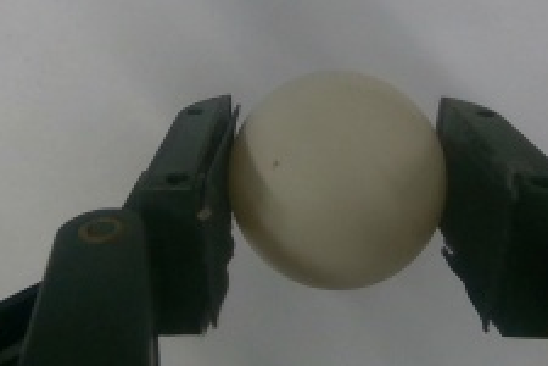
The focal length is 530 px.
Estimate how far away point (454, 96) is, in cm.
20.7
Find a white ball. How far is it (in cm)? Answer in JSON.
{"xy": [337, 179], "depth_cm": 7.6}
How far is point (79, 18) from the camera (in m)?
0.186
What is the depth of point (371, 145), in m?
0.078
